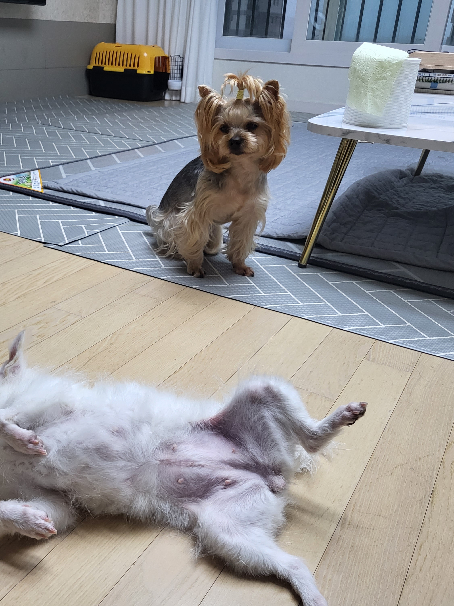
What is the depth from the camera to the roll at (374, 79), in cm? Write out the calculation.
Edge pixels: (385, 46), (357, 109)
Physical size parallel to the image plane: about 14.1 cm
Size in pixels = sqrt((385 - 357)^2 + (109 - 46)^2) = 69 px
Focal length: about 610 px
Distance = focal length * physical size / size in pixels = 610 * 14.1 / 69 = 124.7 cm
